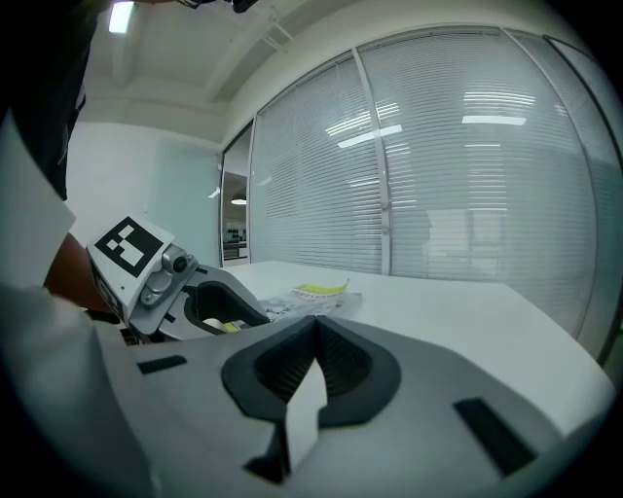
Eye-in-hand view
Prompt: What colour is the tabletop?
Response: The tabletop is white.

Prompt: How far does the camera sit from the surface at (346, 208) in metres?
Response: The surface at (346, 208) sits about 0.676 meters away.

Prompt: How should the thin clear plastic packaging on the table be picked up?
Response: Pinch it gently by an edge so that it doesn't crumple or slip.

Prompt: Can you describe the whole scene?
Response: Gripper jaws fill the foreground, with a second gripper-like device bearing a square black-and-white marker to the left. Beyond them is a table with some plastic packaging on it. The room behind has glass partitions with closed blinds and an open doorway.

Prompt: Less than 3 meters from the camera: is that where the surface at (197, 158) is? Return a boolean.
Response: true

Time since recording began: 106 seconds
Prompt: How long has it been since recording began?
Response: 106 seconds

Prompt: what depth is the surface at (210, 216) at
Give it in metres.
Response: Looks like 1.571 meters.

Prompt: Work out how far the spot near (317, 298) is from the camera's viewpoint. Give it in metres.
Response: Somewhere near 0.334 meters.

